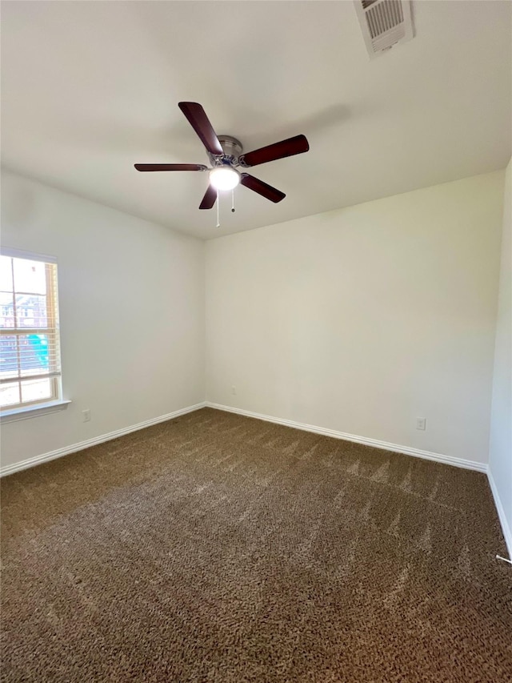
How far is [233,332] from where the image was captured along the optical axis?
4.14 metres

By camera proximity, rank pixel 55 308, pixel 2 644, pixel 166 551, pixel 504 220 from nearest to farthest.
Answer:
pixel 2 644 < pixel 166 551 < pixel 504 220 < pixel 55 308

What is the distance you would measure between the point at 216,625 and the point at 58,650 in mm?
656

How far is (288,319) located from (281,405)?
3.78 ft

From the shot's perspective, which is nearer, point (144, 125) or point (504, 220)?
point (144, 125)

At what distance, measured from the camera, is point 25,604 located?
135cm

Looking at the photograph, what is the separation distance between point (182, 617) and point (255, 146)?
287cm

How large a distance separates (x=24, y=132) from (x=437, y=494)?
407cm

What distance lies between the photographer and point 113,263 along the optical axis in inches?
126

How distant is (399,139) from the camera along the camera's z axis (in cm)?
198

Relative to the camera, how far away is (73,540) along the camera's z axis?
176 cm

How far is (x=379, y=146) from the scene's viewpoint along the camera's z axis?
204 centimetres

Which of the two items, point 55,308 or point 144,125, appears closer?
point 144,125

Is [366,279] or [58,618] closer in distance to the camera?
[58,618]

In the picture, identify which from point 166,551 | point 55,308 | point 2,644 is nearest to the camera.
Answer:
point 2,644

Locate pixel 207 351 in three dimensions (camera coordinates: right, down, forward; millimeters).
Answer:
(-778, 154, 4457)

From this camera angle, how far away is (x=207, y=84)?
60.2 inches

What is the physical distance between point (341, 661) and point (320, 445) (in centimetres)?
203

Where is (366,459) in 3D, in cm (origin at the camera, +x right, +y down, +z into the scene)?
(112, 119, 280)

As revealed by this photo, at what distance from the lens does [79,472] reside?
254cm

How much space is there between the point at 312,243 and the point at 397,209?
95 cm

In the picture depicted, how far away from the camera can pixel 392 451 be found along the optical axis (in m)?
2.96

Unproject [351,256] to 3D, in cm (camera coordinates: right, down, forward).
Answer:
(108, -96, 313)
